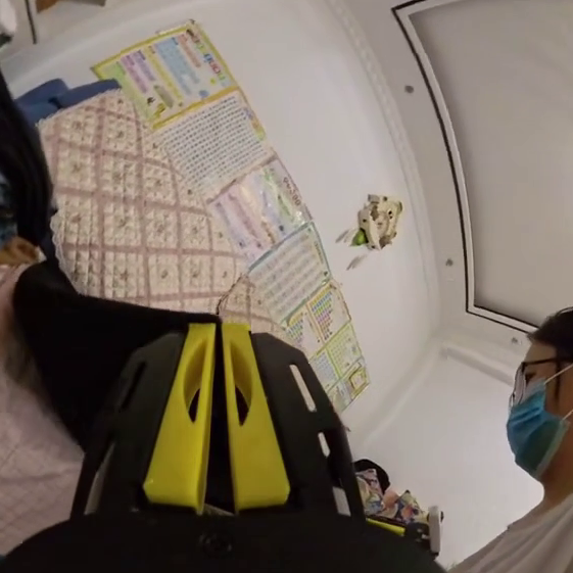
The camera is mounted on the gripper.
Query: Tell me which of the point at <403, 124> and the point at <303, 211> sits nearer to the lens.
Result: The point at <303, 211>
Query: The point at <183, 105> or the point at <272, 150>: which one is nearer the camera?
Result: The point at <183, 105>
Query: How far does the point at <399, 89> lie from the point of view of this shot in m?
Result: 2.91 m
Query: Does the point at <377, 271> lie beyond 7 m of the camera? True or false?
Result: False
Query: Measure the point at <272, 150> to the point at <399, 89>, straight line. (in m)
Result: 1.95 m
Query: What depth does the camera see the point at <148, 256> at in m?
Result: 1.32 m
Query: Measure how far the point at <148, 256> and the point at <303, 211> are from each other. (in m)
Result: 1.75 m
